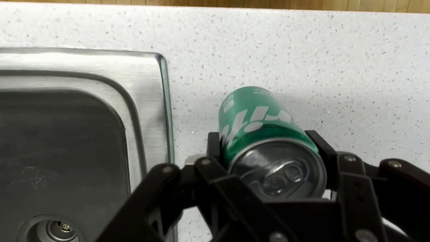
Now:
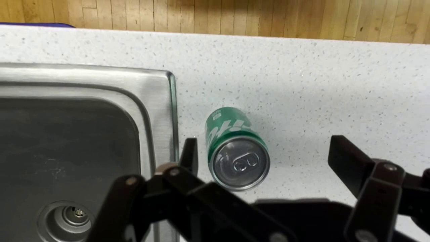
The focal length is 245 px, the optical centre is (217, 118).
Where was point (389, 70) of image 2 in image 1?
[419, 46]
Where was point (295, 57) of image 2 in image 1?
[309, 33]
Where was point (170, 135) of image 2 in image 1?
[164, 133]
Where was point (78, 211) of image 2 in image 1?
[64, 225]
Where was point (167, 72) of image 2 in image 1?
[157, 55]
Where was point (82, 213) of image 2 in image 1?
[69, 227]
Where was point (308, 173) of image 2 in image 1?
hidden
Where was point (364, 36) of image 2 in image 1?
hidden
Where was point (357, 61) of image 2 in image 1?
[382, 36]
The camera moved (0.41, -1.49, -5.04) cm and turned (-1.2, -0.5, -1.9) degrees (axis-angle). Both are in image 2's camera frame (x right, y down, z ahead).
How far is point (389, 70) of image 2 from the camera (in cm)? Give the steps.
Same point in image 1: (419, 46)
Lens distortion: small
With the camera's turn undone = (419, 46) rotated by (1.2, 0.5, 1.9) degrees = (426, 47)
Parallax in x = 426 − 389 = 37 px
Pixels from centre = 426 − 217 = 209 px
Depth = (focal length × move right − pixels from centre × move ahead) ÷ parallax = (245 × 0.41 − 209 × (-5.04)) ÷ 37 = (100.45 − (-1053.36)) ÷ 37 = 1153.81 ÷ 37 = 31.2 cm
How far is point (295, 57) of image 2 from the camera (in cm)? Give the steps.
Same point in image 1: (309, 33)
Lens distortion: small
With the camera's turn undone = (309, 33) rotated by (1.2, 0.5, 1.9) degrees = (315, 30)
Parallax in y = 30 − 57 = -27 px
Pixels from centre = 30 − 118 = -88 px
Depth = (focal length × move down − pixels from centre × move ahead) ÷ parallax = (245 × (-1.49) − (-88) × (-5.04)) ÷ (-27) = (-365.05 − 443.52) ÷ (-27) = -808.57 ÷ (-27) = 29.9 cm
